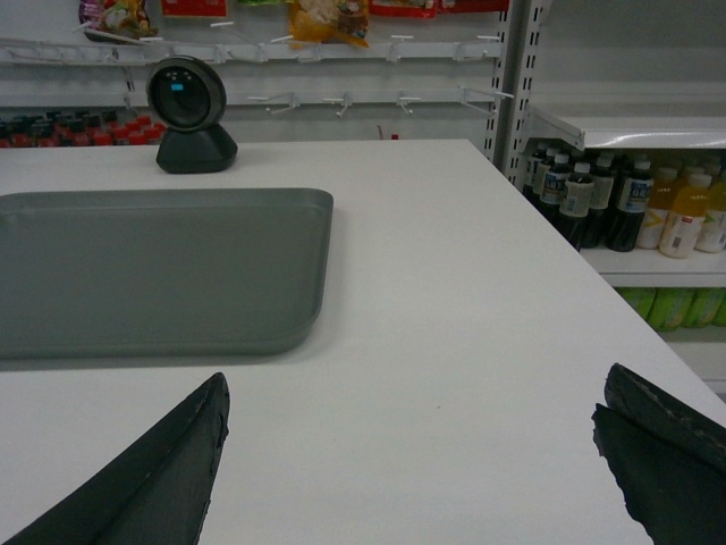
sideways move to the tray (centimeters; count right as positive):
-12.7
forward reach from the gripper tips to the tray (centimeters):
30.1
